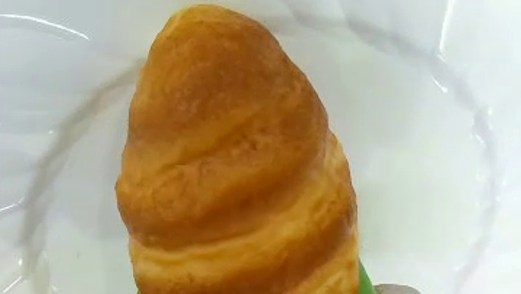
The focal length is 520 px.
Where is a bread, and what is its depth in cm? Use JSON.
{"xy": [239, 212], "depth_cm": 9.8}
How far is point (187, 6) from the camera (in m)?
0.11
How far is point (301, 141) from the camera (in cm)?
10.1
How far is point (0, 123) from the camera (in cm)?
11.6
